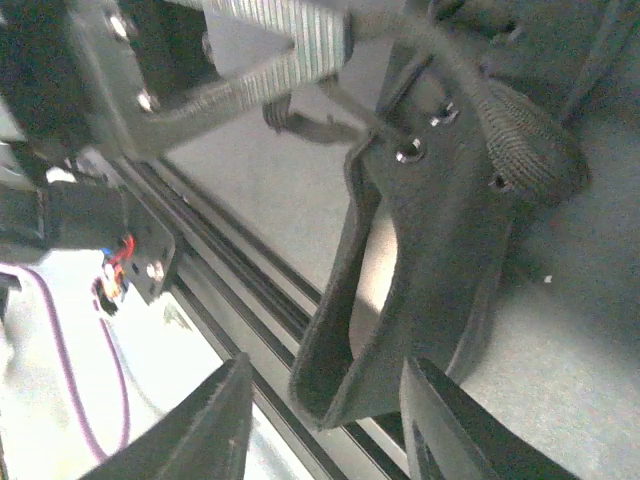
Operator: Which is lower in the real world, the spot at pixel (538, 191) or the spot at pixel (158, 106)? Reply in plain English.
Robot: It's the spot at pixel (538, 191).
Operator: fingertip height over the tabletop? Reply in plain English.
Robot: The drop is 10.4 centimeters.
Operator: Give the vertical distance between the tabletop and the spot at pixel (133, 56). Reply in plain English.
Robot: It's 13.0 centimeters up.
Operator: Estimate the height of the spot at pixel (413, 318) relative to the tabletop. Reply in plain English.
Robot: Its height is 5.5 centimeters.
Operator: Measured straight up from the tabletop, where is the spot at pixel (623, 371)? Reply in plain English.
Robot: Its height is 0.0 centimeters.
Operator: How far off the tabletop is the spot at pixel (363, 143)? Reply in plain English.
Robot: It's 7.1 centimeters up.
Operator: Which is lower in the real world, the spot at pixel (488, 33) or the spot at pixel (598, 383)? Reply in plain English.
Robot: It's the spot at pixel (598, 383).
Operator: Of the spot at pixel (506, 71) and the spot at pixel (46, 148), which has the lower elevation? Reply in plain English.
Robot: It's the spot at pixel (506, 71).
